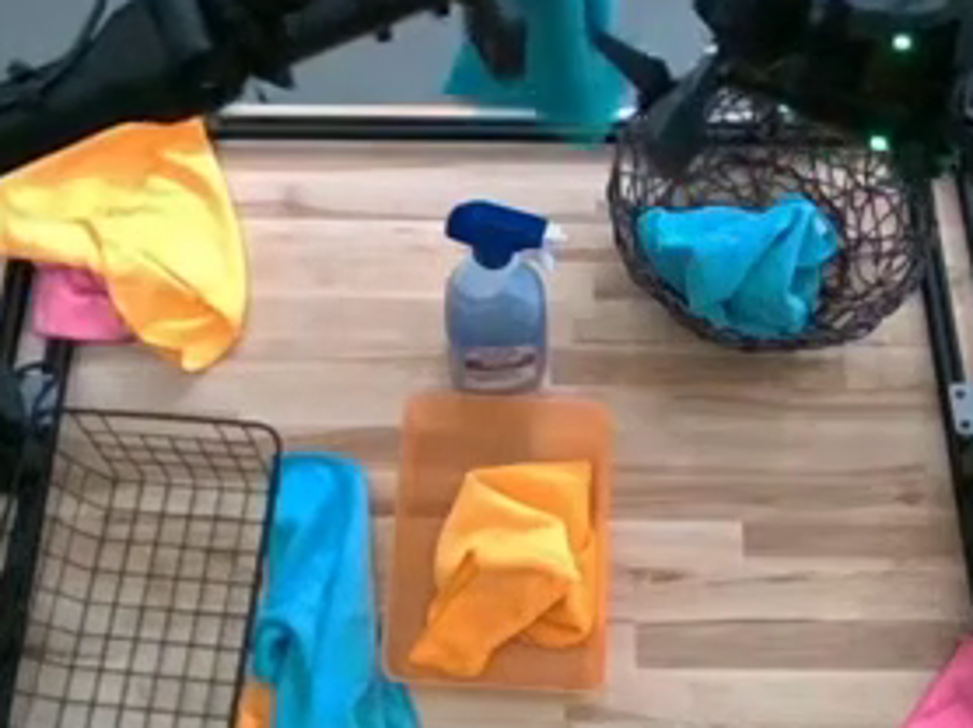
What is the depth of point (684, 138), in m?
0.633
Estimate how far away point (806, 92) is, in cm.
61.6
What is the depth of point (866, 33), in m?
0.547
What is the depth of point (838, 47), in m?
0.607
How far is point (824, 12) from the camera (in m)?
0.612
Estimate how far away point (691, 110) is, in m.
0.630
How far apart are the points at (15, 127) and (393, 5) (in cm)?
23.1
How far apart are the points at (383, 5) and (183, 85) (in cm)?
12.8
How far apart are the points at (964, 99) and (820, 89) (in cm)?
7.8
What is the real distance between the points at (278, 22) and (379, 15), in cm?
6.2
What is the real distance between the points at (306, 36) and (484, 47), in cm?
10.6
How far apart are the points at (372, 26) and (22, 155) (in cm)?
22.1
